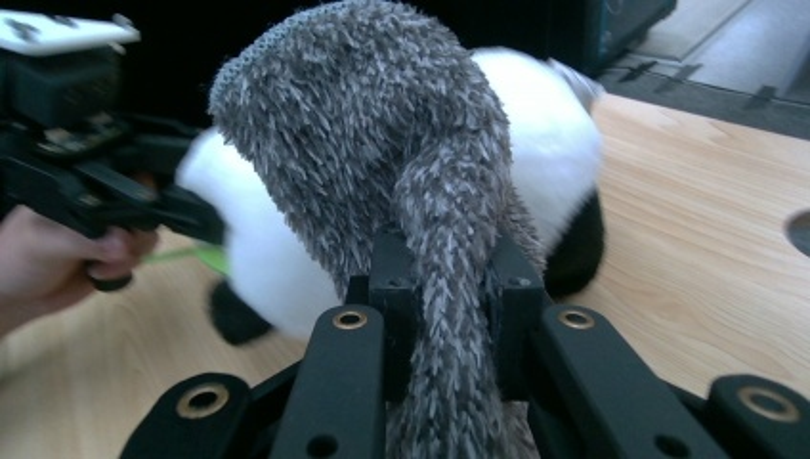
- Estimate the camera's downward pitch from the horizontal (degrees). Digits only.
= 44
